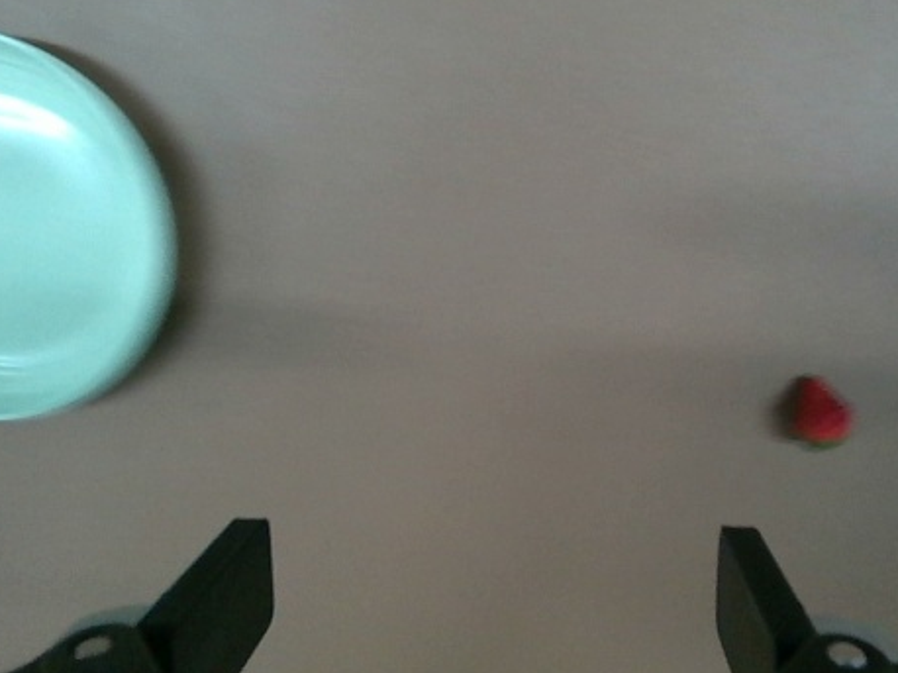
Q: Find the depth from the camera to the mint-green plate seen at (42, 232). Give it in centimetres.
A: 39.0
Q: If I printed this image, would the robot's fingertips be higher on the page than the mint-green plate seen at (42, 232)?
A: no
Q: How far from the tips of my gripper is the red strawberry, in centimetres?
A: 29.2
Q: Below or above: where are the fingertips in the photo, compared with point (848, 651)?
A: above
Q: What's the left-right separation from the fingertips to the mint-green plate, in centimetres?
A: left 25.0
